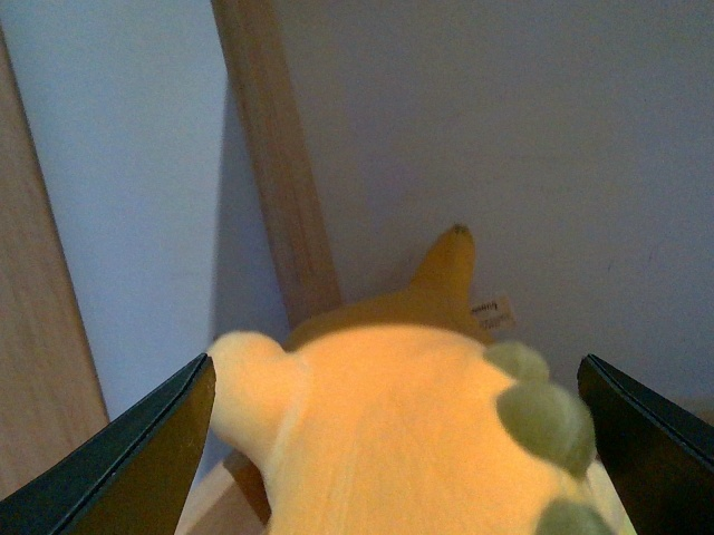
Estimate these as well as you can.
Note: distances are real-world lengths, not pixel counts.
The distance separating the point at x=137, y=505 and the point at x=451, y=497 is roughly 6.0 centimetres.
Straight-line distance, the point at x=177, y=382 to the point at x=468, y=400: 6.6 centimetres.
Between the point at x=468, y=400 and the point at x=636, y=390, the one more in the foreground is the point at x=636, y=390.
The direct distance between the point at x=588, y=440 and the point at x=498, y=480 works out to 2.1 centimetres.
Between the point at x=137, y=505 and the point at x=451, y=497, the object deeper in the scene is the point at x=451, y=497.
